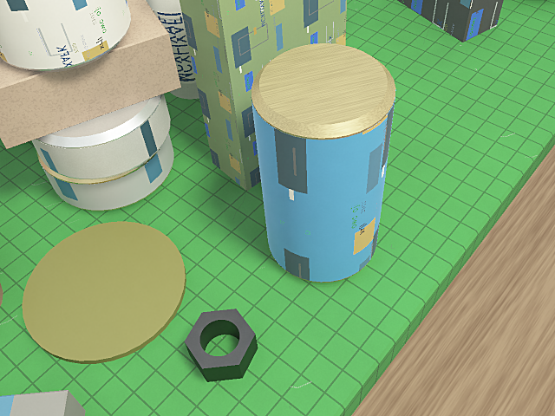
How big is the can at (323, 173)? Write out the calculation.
True size ≈ 13.1 cm
Edge pixels: (323, 43), (323, 282)
Size in pixels = 282 - 43 = 239 px
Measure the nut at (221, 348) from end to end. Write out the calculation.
True size ≈ 3.6 cm
Edge pixels: (217, 310), (225, 380)
Size in pixels = √((225 - 217)² + (380 - 310)²) = 70 px
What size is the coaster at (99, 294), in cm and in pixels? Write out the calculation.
True size ≈ 9.4 cm
Edge pixels: (28, 330), (180, 254)
Size in pixels = √((180 - 28)² + (330 - 254)²) = 170 px
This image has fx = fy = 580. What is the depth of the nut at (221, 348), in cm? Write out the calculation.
Depth = focal length × true size / size in pixels = 580 × 3.6 / 70 = 29.8 cm
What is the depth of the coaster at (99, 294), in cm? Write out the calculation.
Depth = focal length × true size / size in pixels = 580 × 9.4 / 170 = 32.1 cm
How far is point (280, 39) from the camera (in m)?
0.325
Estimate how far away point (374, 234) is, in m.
0.324
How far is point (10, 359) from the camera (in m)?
0.319
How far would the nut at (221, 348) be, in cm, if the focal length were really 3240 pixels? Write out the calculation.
Depth = focal length × true size / size in pixels = 3240 × 3.6 / 70 = 166.6 cm
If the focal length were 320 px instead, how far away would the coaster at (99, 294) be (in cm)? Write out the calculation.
Depth = focal length × true size / size in pixels = 320 × 9.4 / 170 = 17.7 cm
